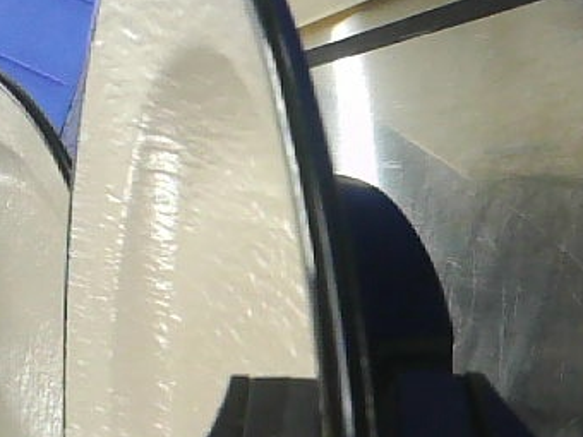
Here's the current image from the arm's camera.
how far is it point (551, 29) to point (290, 314)
(in cm) 27.7 centimetres
How far away from the viewer does point (551, 29) sit in cm? 39.2 centimetres
How far into the scene is point (79, 199), counting from the camera in cm? 26.3 centimetres
How far does the camera sit from point (60, 89) in cm? 89.7 centimetres
